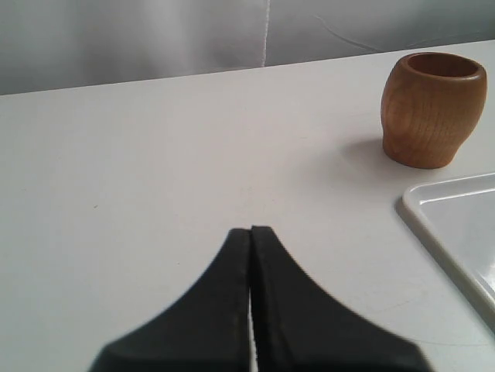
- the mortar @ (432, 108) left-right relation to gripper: right
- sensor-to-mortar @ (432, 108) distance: 35.3 centimetres
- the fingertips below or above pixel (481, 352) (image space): above
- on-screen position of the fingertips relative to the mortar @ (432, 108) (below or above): below
